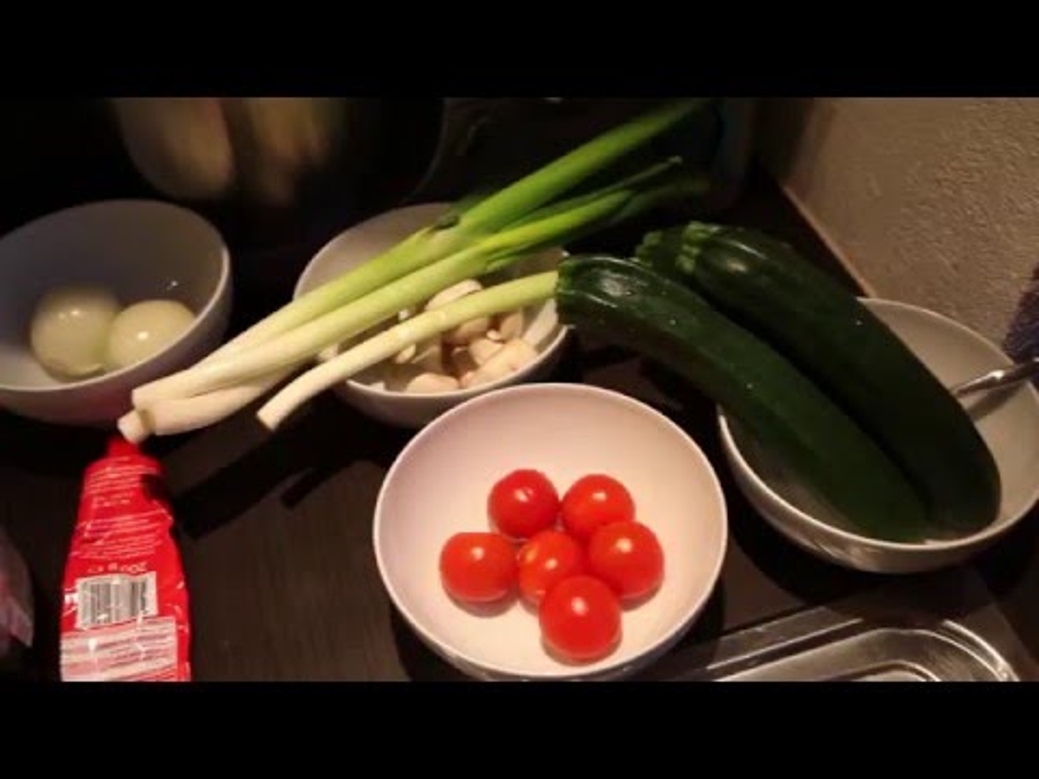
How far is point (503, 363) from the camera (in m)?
0.704
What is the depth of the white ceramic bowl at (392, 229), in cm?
75.2
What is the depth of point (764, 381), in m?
0.606
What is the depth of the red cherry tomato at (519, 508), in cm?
64.9
